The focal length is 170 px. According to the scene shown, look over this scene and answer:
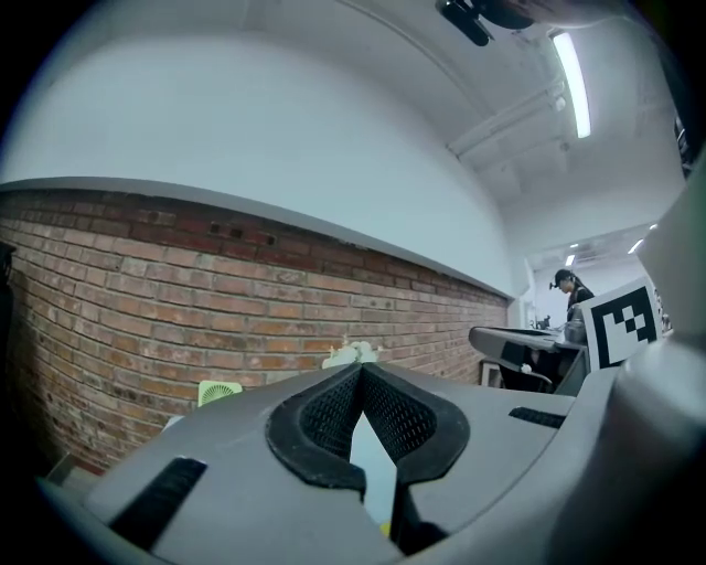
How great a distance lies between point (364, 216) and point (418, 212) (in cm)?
34.6

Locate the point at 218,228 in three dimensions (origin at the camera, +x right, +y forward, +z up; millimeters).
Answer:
(-457, 442, 171)

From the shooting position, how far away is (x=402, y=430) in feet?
0.216

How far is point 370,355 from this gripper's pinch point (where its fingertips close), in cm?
46.0

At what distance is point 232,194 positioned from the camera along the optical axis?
0.359m

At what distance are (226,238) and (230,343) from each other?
1.091ft

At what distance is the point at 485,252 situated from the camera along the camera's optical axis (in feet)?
4.145

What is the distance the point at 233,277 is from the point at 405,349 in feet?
2.587

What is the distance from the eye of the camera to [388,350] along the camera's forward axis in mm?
728

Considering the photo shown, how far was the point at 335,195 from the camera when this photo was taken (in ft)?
1.730

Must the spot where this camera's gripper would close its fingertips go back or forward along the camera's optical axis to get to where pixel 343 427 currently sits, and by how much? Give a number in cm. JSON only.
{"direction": "back", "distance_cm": 2.9}

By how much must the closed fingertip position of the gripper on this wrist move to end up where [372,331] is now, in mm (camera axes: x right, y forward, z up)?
(51, 586, -163)

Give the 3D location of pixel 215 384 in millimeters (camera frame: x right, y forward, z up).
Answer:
(-418, 353, -304)

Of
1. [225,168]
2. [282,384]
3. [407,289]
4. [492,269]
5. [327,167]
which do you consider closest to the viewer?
[282,384]

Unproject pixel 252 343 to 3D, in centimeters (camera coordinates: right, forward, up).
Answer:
(-33.3, 45.4, -19.7)

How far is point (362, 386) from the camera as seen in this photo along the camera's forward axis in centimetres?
10.0

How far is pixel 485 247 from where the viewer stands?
1.285 metres

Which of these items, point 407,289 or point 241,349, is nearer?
point 241,349

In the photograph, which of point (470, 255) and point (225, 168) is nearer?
point (225, 168)

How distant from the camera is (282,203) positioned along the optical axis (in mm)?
431

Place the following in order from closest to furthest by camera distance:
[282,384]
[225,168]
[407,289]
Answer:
[282,384] → [225,168] → [407,289]

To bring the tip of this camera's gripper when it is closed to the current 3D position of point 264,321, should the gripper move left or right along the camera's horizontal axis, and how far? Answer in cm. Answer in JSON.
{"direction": "left", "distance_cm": 30.9}

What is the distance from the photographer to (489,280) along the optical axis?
1221 mm

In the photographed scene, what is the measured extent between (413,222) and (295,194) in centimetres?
51.9

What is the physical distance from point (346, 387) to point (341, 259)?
1.976 ft

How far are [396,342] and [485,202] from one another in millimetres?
2033
